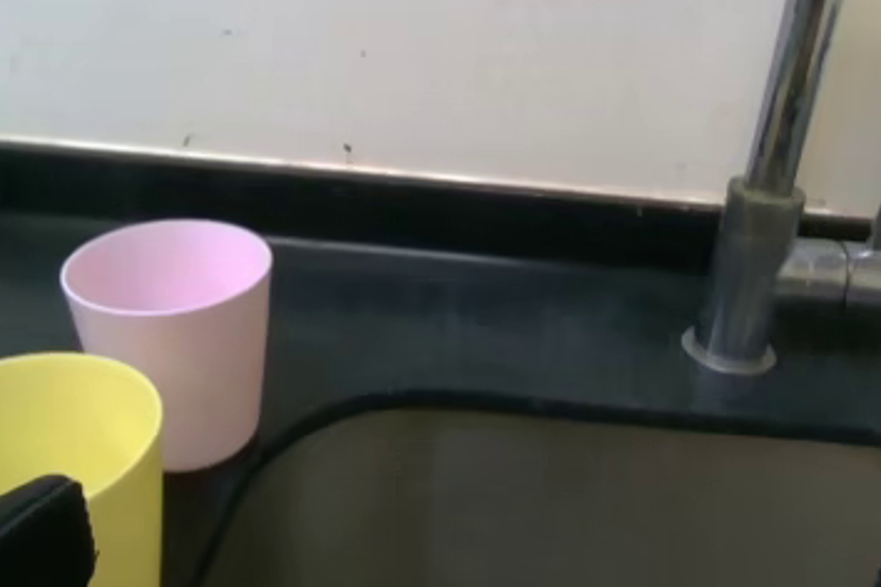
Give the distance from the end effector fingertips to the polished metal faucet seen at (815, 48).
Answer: around 30.0 cm
